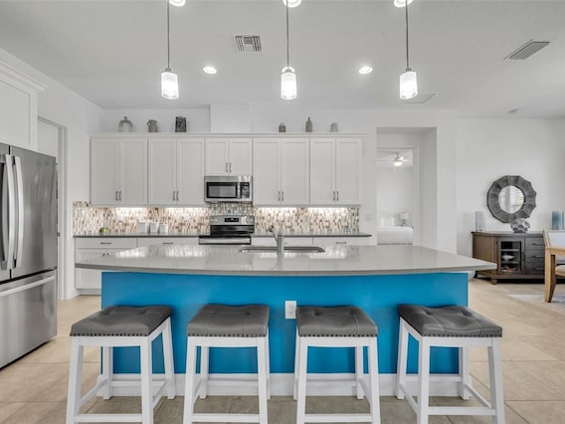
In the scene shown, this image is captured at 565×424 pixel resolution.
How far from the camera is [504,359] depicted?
2.61 m

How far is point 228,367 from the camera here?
2088mm

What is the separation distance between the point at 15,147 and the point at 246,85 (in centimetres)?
259

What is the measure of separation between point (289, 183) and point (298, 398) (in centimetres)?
355

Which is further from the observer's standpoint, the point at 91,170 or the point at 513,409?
the point at 91,170

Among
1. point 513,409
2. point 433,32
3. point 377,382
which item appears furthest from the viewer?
point 433,32

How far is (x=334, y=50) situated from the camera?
3.32 m

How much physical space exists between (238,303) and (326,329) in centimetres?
69

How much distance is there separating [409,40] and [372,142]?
7.30ft

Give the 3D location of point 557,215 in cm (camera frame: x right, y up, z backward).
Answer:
(485, -6, -561)

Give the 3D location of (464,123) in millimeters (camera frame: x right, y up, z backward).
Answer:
(3373, 1634, -5940)

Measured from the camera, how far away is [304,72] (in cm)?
383

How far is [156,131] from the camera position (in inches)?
198

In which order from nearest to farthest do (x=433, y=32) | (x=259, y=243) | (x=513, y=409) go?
(x=513, y=409)
(x=433, y=32)
(x=259, y=243)

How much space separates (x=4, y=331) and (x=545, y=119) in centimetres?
817

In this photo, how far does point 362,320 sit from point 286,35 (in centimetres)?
259

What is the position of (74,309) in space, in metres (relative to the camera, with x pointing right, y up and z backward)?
(-2.58, -1.20, -4.04)

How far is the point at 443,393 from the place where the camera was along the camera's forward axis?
6.82 feet

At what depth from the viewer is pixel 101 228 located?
4.95 m

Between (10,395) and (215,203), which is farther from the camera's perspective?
(215,203)

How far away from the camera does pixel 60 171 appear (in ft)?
14.6

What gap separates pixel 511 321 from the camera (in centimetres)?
351
